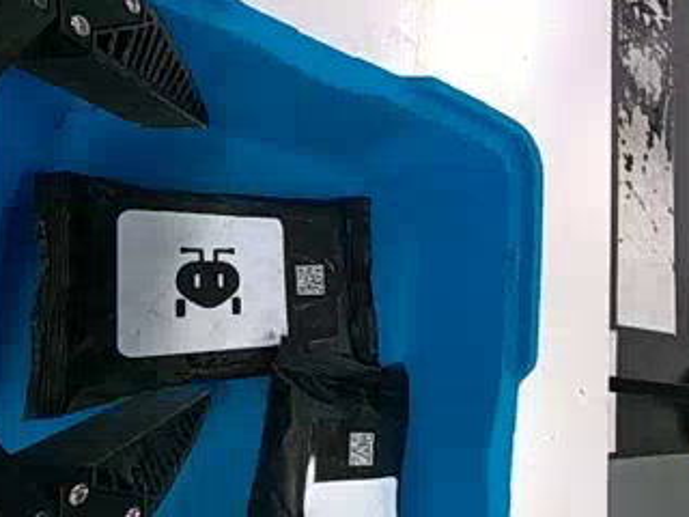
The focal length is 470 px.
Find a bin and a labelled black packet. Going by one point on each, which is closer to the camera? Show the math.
Bin: at (330, 128), depth ≈ 22.0 cm
Labelled black packet: at (186, 274), depth ≈ 18.9 cm
Depths: 18.9 < 22.0
Closer to the camera: labelled black packet
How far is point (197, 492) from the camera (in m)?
0.201
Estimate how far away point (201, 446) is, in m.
0.204
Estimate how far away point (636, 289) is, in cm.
175.2
